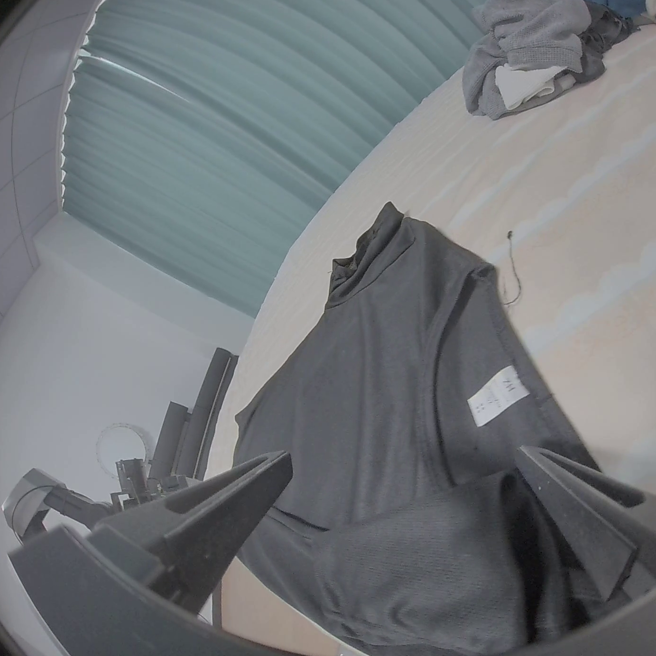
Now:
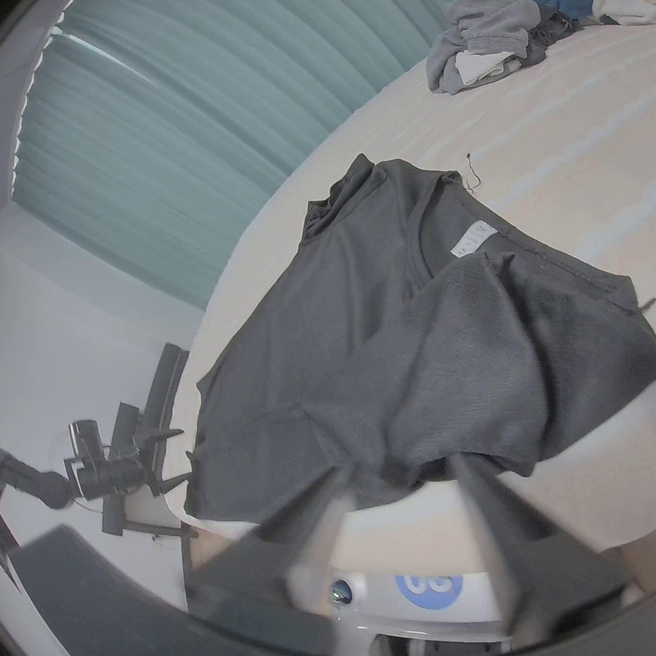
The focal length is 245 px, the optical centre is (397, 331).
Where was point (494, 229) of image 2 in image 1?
[524, 390]
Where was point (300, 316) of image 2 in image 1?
[320, 400]
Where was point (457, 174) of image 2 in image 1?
[491, 269]
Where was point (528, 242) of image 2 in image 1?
[562, 428]
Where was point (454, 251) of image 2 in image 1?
[471, 403]
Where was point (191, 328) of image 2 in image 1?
[241, 337]
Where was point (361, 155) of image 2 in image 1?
[390, 203]
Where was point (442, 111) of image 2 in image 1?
[482, 144]
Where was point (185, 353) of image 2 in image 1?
[234, 359]
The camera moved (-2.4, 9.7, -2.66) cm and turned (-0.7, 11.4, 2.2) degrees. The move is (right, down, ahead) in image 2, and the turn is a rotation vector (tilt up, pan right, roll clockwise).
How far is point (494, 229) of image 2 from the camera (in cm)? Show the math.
Same point in image 1: (524, 390)
Lens distortion: too large to triangulate
Estimated depth ≈ 15.5 cm
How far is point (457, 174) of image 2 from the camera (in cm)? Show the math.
Same point in image 1: (491, 269)
Lens distortion: too large to triangulate
Estimated depth ≈ 20.2 cm
